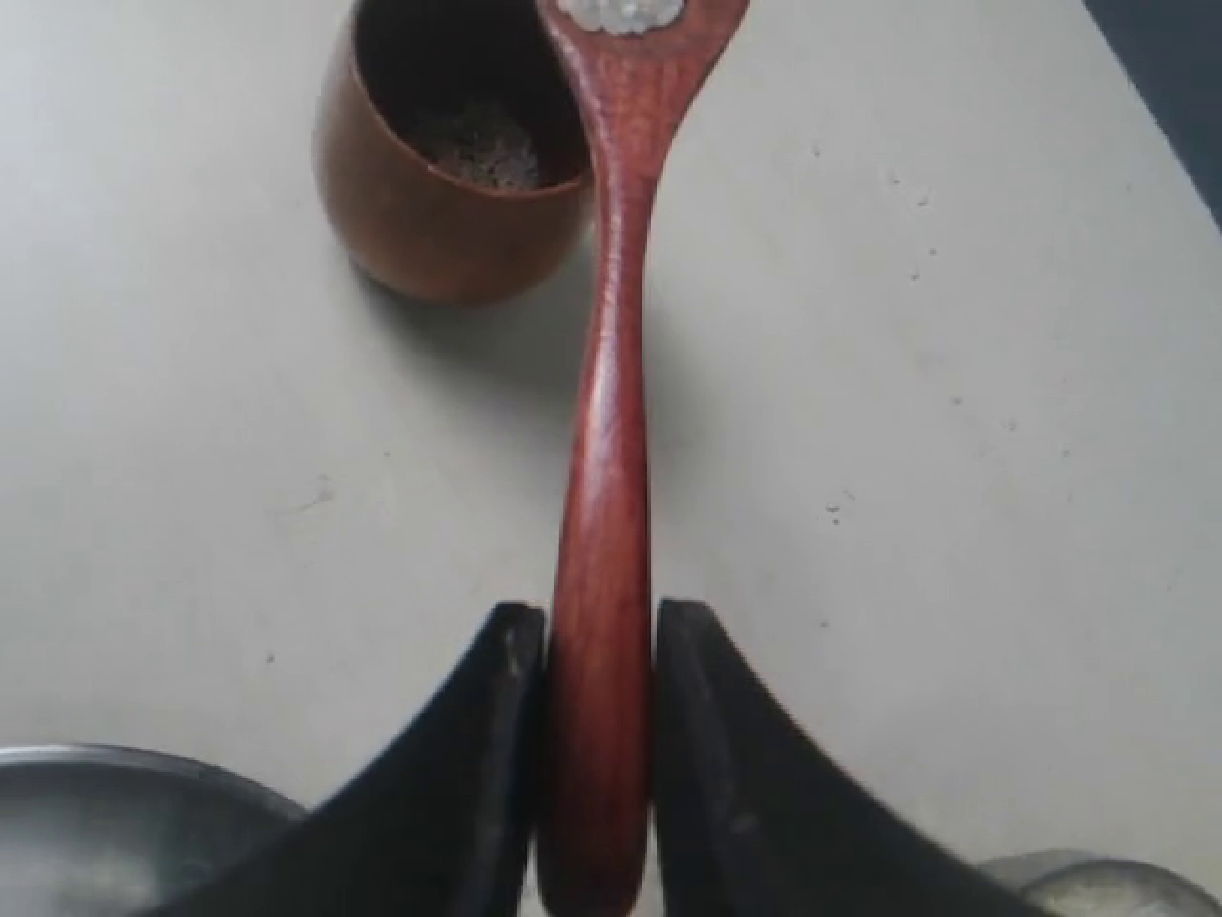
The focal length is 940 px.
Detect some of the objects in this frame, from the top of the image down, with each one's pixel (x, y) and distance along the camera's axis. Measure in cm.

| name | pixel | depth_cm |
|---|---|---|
| brown cup | [422, 232] | 21.7 |
| dark metal bowl | [86, 830] | 20.7 |

